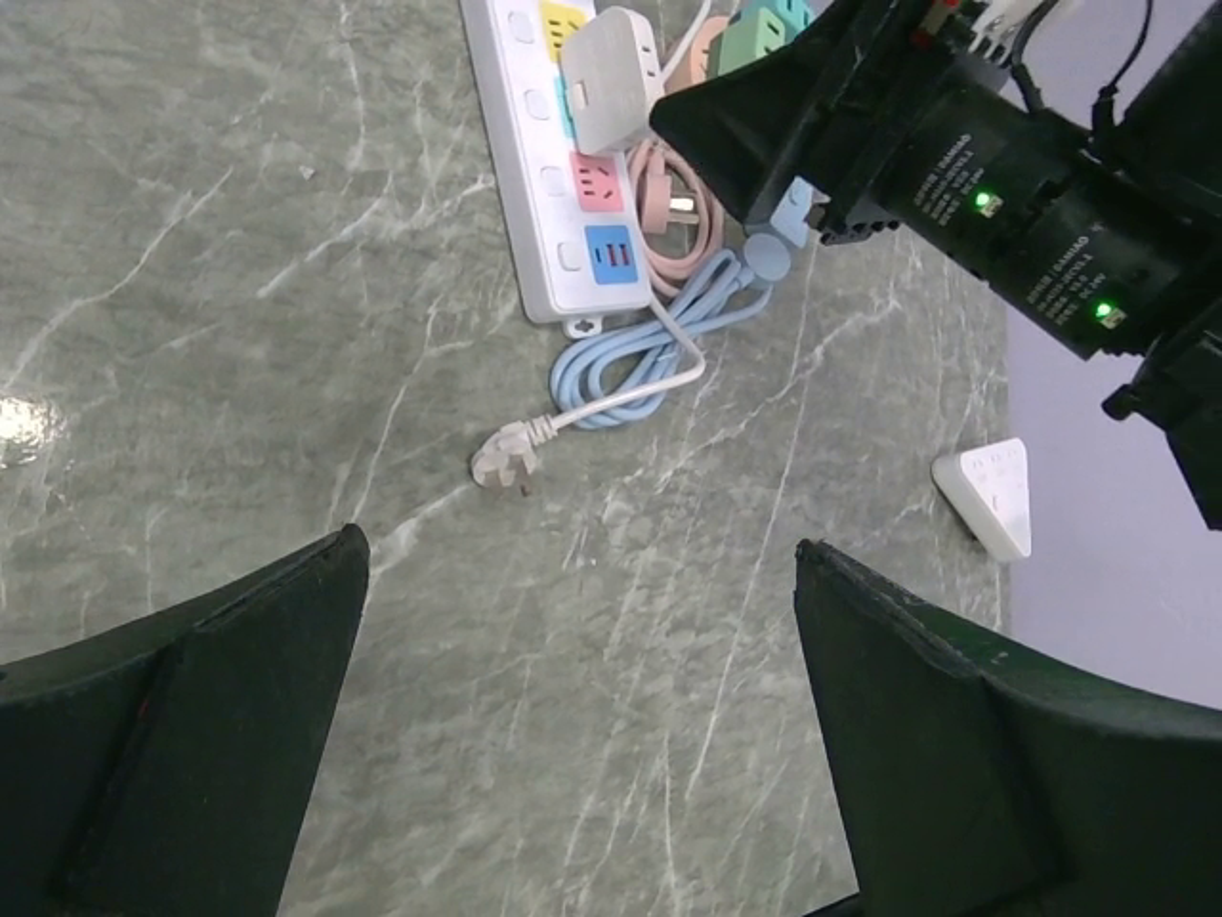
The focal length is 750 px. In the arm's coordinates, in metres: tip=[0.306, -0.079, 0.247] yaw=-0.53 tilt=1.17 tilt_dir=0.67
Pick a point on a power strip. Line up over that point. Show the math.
Power strip: pixel (569, 214)
Where the gripper would land: (252, 559)
Offset right in the picture: about 0.140 m
Offset up in the picture: about 0.192 m
Picture right, in the arm's axes = (cos(yaw), sin(yaw)) = (cos(-0.53), sin(-0.53)) = (0.863, -0.506)
Picture up, in the arm's axes = (-sin(yaw), cos(yaw)) = (0.506, 0.863)
Move = offset right * picture right + offset up * picture up = 0.140 * (0.863, -0.506) + 0.192 * (0.506, 0.863) = (0.218, 0.095) m
New position = tip + move = (0.306, -0.079) + (0.218, 0.095) = (0.524, 0.016) m
Length of the move = sqrt(0.218^2 + 0.095^2) = 0.238 m
Lined up before the move (within 0.02 m)? 0.238 >= 0.02, so no
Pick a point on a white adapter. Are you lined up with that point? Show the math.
White adapter: pixel (608, 58)
Where the gripper would land: (252, 559)
Offset right in the picture: about 0.133 m
Offset up in the picture: about 0.263 m
Picture right, in the arm's axes = (cos(yaw), sin(yaw)) = (cos(-0.53), sin(-0.53)) = (0.863, -0.506)
Picture up, in the arm's axes = (-sin(yaw), cos(yaw)) = (0.506, 0.863)
Move = offset right * picture right + offset up * picture up = 0.133 * (0.863, -0.506) + 0.263 * (0.506, 0.863) = (0.248, 0.160) m
New position = tip + move = (0.306, -0.079) + (0.248, 0.160) = (0.554, 0.081) m
Length of the move = sqrt(0.248^2 + 0.160^2) = 0.295 m
Lined up (within 0.02 m)? 0.295 >= 0.02, so no
